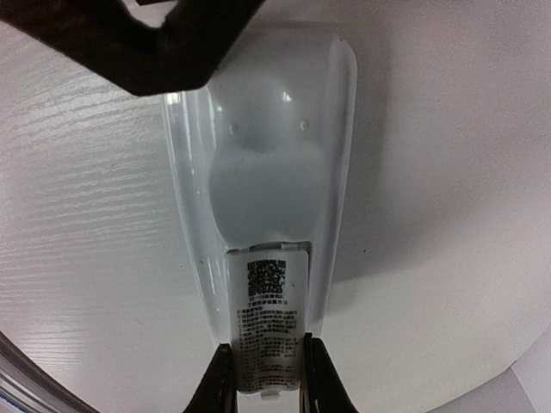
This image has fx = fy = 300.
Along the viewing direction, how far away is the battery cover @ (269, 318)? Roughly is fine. 8 cm
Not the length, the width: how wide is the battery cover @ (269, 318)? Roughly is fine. 2 cm
